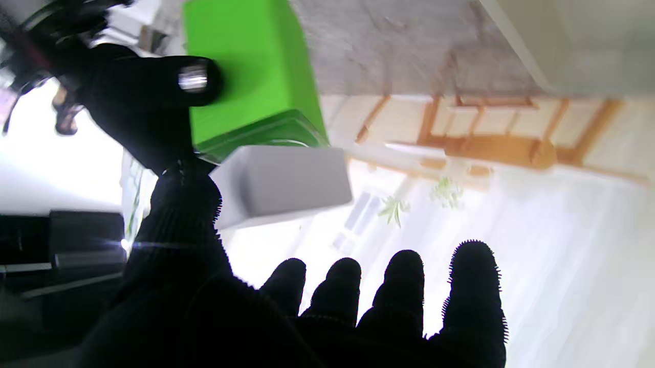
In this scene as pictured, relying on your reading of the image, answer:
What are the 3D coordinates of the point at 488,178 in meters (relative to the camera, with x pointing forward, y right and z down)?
(0.440, 0.267, -0.015)

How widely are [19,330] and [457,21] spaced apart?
441.7 cm

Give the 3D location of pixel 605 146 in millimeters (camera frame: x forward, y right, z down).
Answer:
(350, 363, -53)

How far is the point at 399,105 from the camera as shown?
0.656 m

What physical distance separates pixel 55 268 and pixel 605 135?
14.893 feet

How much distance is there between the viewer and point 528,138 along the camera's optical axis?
1.392ft

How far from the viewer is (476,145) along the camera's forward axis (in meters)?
0.485

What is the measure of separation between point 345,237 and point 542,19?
1.589 feet

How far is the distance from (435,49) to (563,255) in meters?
0.315

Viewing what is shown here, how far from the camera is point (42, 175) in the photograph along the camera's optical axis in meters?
2.957

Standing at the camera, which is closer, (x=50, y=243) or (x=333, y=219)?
(x=333, y=219)

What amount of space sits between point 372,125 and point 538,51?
0.438 metres

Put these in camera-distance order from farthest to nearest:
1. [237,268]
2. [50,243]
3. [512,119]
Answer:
[50,243] > [237,268] > [512,119]

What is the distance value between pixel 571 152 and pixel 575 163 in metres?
0.018

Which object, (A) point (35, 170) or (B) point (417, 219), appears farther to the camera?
(A) point (35, 170)

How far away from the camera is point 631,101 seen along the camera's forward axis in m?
0.349

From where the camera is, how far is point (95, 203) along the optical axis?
3.562m

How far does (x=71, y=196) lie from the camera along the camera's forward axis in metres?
3.304

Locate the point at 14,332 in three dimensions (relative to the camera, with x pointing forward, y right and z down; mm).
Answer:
(2771, -3117, 1478)

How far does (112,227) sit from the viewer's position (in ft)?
12.239

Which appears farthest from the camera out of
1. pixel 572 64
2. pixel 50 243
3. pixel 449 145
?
pixel 50 243

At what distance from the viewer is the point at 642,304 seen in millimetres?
272

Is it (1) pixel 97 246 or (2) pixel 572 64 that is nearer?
(2) pixel 572 64
